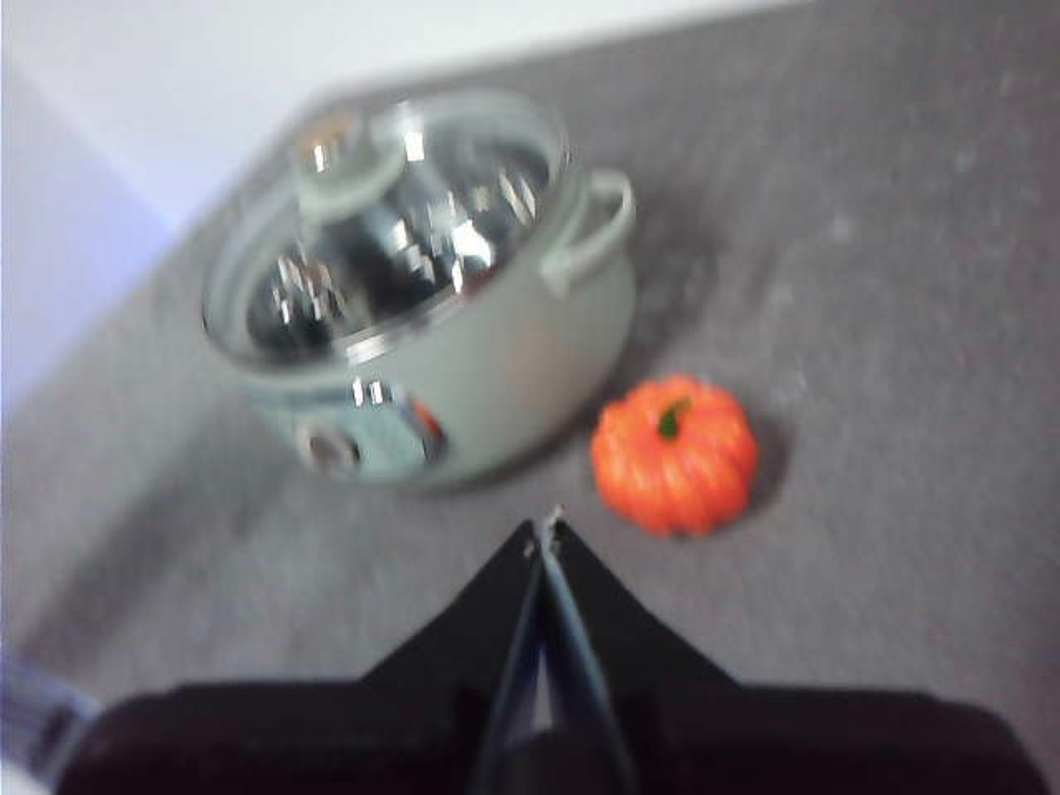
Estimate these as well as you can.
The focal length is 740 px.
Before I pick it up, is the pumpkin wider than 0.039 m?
Yes
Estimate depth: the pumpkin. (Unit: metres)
0.354
